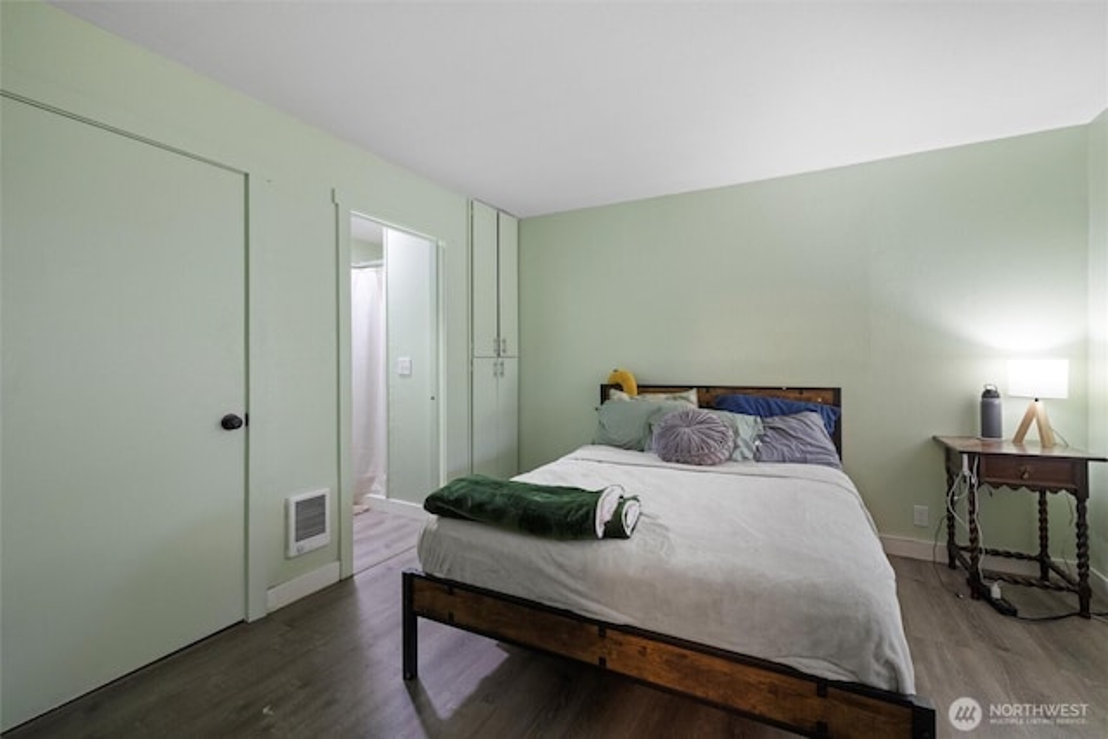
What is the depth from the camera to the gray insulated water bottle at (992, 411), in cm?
255.9
